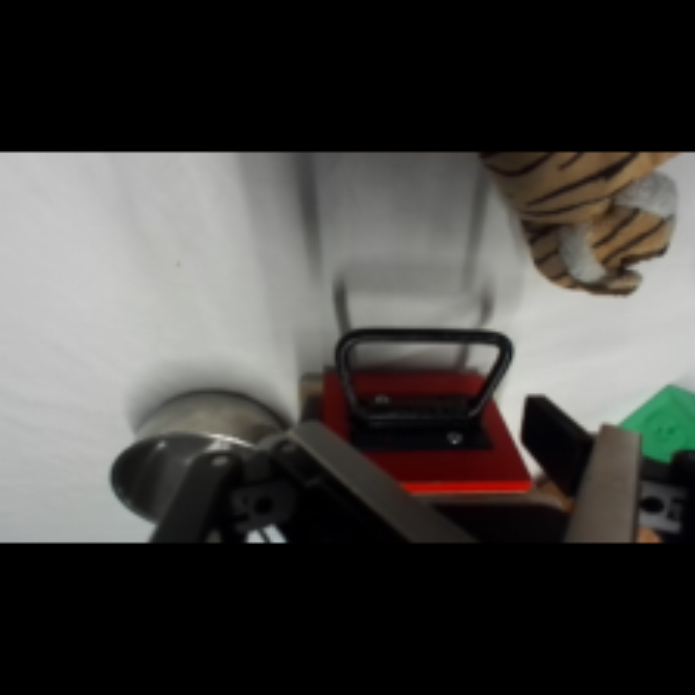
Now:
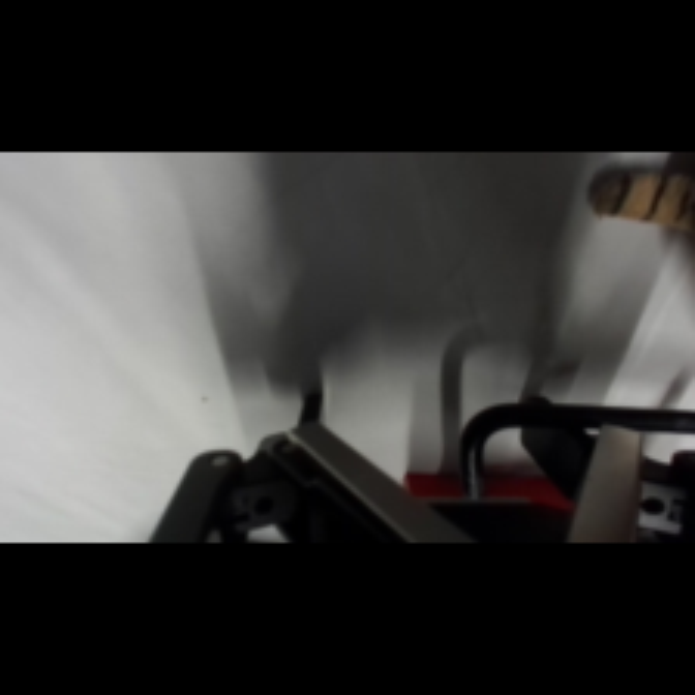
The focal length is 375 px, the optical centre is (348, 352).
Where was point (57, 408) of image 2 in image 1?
[76, 271]
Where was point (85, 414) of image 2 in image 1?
[95, 276]
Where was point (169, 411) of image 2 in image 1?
[154, 273]
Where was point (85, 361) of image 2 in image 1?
[94, 232]
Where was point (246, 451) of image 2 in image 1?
[211, 308]
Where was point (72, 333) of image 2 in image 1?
[85, 209]
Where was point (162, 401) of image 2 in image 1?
[149, 265]
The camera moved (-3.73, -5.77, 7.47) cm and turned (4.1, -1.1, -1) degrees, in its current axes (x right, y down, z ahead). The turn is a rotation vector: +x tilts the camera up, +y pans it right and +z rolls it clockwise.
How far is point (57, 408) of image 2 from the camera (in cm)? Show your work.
In image 1: (76, 271)
Lens distortion: small
With the camera's turn undone = (76, 271) rotated by (-4.1, 1.1, 1) degrees = (91, 295)
Shift in y = 295 - 408 = -113 px
Pixels from centre = 295 - 352 = -57 px
Depth = (focal length × move down - pixels from centre × move ahead) / shift = (375 × (-5.77) - (-57) × 7.47) / (-113) = (-2163.75 - (-425.79)) / (-113) = -1737.96 / (-113) = 15.4 cm
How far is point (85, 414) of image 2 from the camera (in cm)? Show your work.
In image 1: (95, 276)
Lens distortion: small
With the camera's turn undone = (95, 276) rotated by (-4.1, 1.1, 1) degrees = (109, 300)
Shift in y = 300 - 414 = -114 px
Pixels from centre = 300 - 352 = -52 px
Depth = (focal length × move down - pixels from centre × move ahead) / shift = (375 × (-5.77) - (-52) × 7.47) / (-114) = (-2163.75 - (-388.44)) / (-114) = -1775.31 / (-114) = 15.6 cm
